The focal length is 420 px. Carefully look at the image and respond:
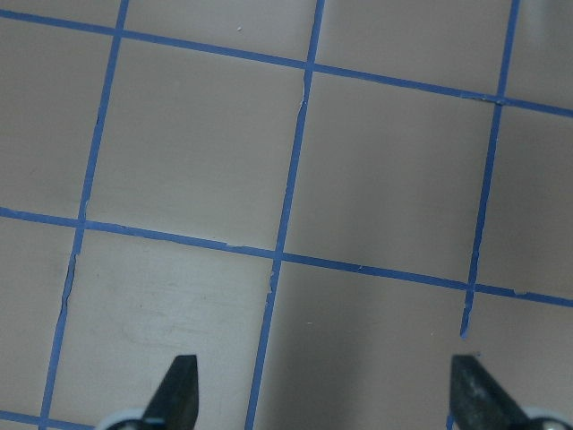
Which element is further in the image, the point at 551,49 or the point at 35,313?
the point at 551,49

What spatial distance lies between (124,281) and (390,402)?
1.163 ft

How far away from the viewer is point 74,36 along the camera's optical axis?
513 mm

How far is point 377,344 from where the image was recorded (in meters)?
0.508

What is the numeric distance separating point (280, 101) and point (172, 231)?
209 millimetres

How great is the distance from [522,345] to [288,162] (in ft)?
1.205

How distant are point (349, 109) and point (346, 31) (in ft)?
0.326

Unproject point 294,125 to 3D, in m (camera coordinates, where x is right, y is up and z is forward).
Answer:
(0.006, 0.113, 0.516)

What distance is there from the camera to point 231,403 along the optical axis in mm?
500

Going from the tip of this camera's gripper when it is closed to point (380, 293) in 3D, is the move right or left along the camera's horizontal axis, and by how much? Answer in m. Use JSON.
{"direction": "right", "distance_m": 0.101}

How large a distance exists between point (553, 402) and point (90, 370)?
567 mm

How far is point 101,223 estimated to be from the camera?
1.655 feet

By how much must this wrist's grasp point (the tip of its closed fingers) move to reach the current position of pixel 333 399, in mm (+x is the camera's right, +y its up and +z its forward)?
(42, -165, 343)

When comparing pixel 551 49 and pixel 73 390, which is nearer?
pixel 73 390

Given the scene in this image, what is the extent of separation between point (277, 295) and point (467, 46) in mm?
395

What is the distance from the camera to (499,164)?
0.522 m

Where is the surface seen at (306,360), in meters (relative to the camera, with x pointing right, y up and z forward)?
(0.021, -0.175, 0.505)

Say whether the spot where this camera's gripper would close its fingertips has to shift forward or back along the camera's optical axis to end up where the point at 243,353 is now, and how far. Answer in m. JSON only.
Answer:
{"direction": "forward", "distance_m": 0.343}

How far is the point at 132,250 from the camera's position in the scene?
504 millimetres

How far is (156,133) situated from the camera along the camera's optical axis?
0.511 m

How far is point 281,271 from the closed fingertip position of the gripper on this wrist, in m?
0.349

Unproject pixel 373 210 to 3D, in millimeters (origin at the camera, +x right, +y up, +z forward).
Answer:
(105, 8, 515)

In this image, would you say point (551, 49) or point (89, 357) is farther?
point (551, 49)

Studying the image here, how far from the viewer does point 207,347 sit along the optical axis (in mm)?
502

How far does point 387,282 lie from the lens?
1.678 ft
